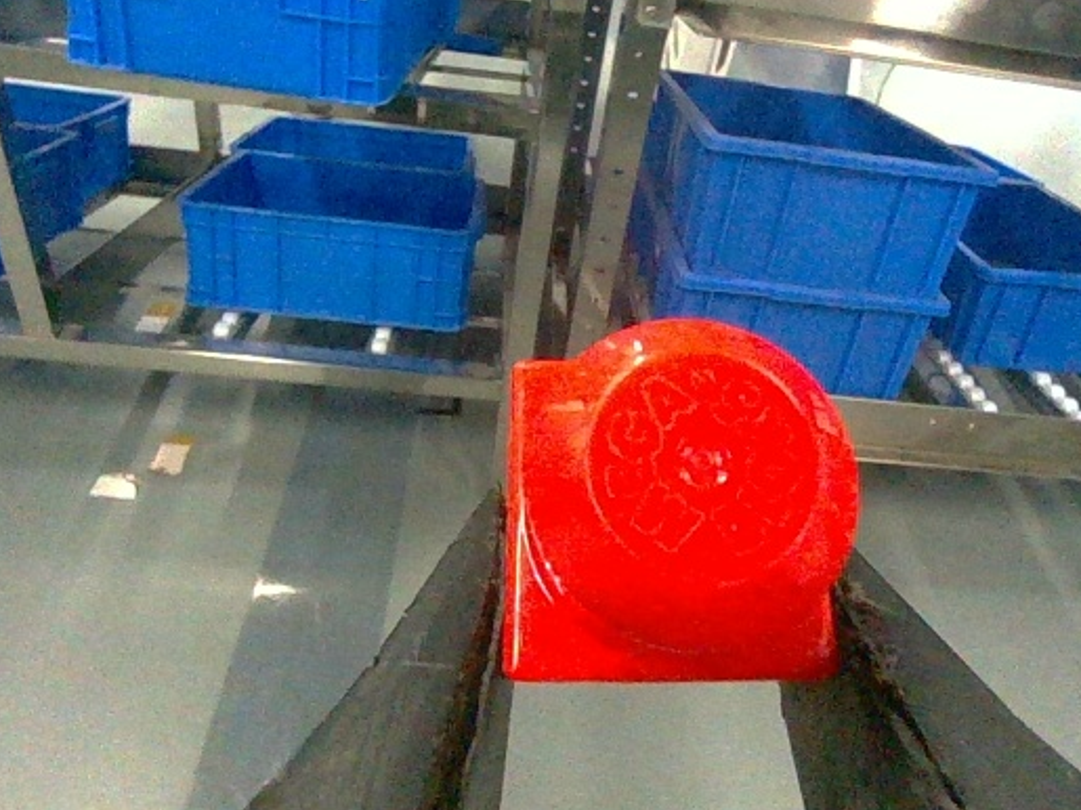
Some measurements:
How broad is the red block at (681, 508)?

1.3 inches.

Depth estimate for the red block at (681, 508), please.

2.7 inches.

